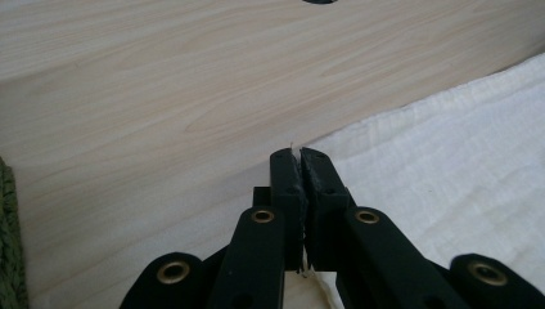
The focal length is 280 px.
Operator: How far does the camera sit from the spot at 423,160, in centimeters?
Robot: It's 16.5 cm away.
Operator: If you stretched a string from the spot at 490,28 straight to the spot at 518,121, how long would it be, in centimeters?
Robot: They're about 10.3 cm apart.
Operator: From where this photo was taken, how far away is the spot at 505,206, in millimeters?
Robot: The spot at 505,206 sits about 153 mm away.
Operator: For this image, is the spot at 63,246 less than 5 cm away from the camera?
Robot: no
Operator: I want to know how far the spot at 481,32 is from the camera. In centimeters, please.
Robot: Its depth is about 23.5 cm.
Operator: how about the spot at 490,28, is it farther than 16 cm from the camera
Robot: yes
